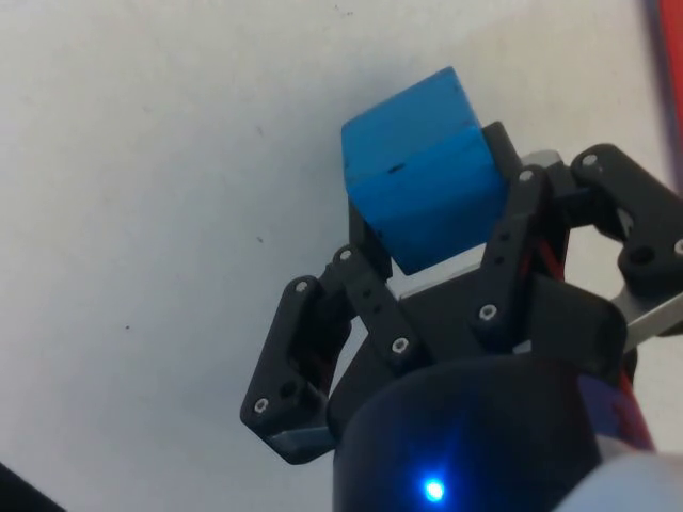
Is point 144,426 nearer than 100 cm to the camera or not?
Yes.
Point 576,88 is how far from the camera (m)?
That's 0.324 m.
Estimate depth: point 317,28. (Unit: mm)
It's about 304 mm away.
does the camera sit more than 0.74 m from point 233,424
No.
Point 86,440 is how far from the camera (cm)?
Roughly 49.8 cm from the viewpoint.
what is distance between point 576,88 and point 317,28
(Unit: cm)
My estimate is 13.1 cm.
